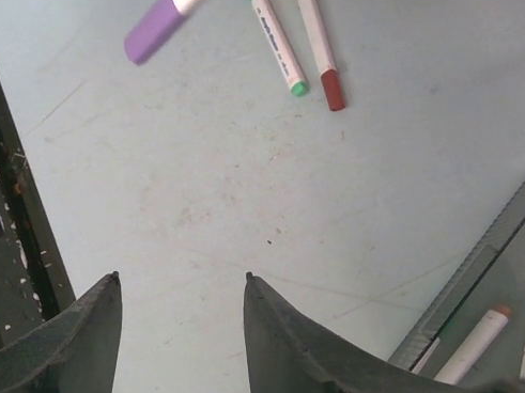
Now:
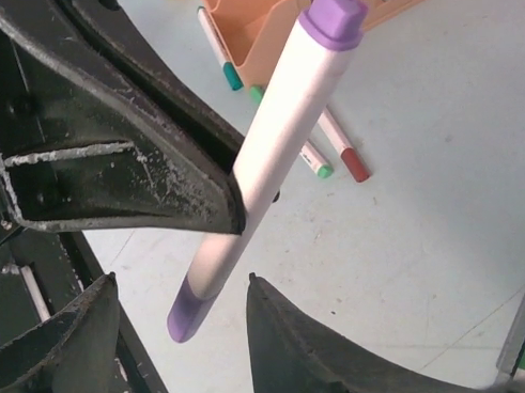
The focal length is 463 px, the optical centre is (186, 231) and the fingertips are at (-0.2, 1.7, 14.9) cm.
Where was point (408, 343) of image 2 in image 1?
[336, 289]
